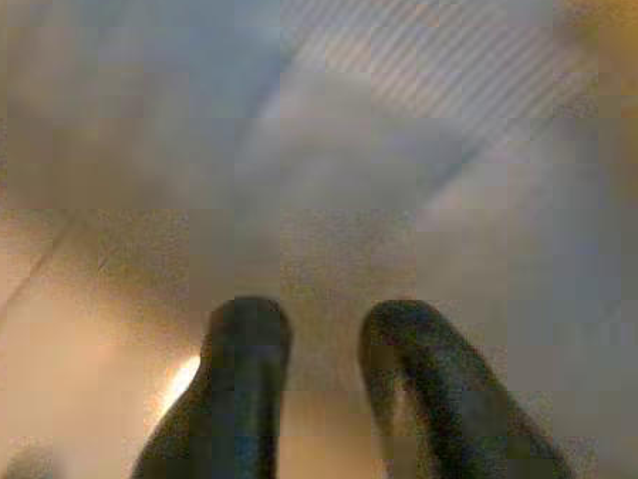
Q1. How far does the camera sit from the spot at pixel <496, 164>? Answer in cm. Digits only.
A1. 15.4

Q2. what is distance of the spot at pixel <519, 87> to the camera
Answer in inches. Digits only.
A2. 5.4

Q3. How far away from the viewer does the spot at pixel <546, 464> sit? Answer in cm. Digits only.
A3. 6.5

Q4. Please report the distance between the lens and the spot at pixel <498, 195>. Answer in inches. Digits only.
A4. 6.4

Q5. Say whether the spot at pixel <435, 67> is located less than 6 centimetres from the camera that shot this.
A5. no

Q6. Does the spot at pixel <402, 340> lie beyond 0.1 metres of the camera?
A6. no

